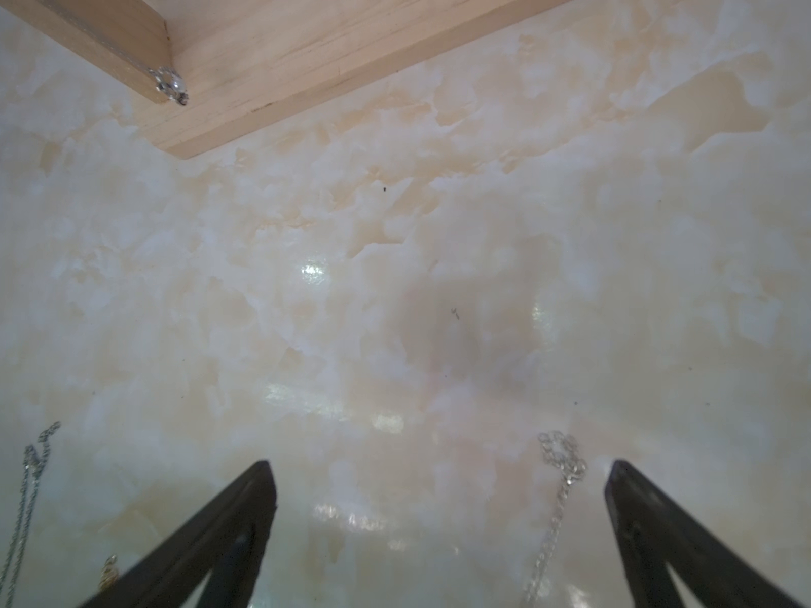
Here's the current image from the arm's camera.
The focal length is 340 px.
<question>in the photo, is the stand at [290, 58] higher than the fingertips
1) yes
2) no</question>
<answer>1</answer>
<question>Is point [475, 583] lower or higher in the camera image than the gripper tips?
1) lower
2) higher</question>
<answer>1</answer>
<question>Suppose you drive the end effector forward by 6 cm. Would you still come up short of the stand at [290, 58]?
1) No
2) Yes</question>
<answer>2</answer>
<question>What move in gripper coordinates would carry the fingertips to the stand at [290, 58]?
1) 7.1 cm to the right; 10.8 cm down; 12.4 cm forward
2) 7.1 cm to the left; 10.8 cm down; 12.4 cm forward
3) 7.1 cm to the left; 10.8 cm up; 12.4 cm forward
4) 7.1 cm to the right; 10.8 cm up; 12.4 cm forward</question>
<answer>3</answer>
